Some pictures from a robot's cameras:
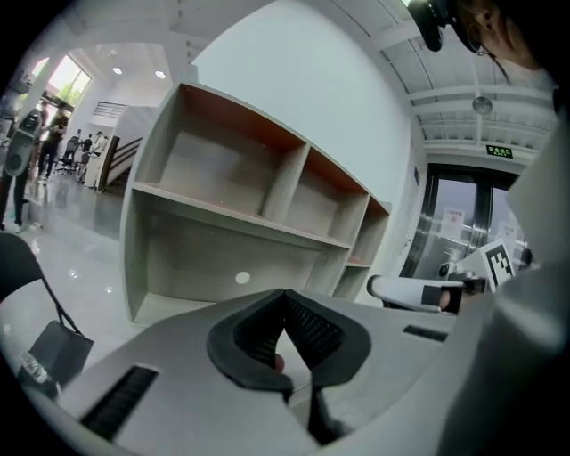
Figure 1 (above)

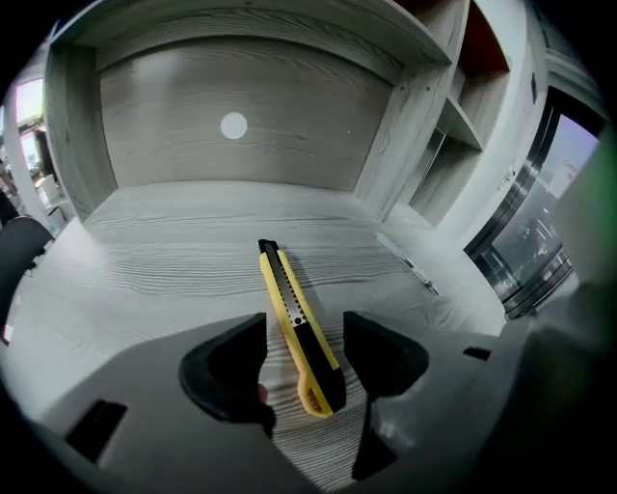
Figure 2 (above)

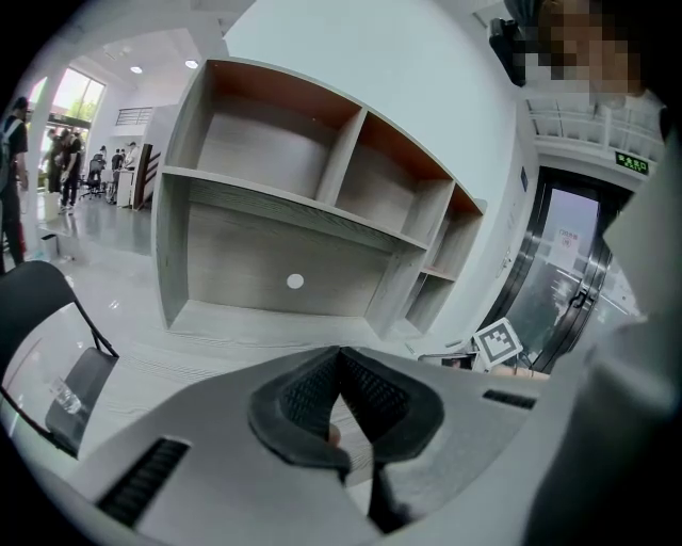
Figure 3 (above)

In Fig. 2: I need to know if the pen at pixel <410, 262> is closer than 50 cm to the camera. yes
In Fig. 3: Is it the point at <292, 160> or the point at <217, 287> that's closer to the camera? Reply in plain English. Closer: the point at <292, 160>
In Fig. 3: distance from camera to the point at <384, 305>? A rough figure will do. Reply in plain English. Maybe 54 cm.
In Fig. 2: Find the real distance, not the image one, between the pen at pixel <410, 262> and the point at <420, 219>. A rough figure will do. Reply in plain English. That's roughly 28 cm.
